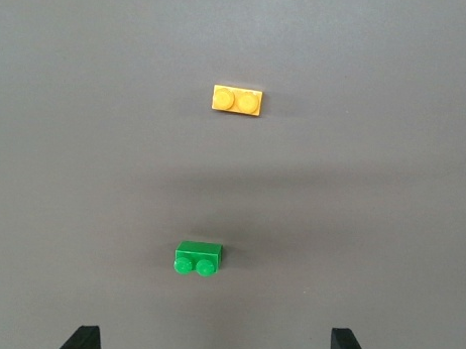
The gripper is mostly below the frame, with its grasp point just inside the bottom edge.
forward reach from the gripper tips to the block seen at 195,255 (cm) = 39.5
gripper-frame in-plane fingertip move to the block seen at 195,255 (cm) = left by 5.8; down by 6.9
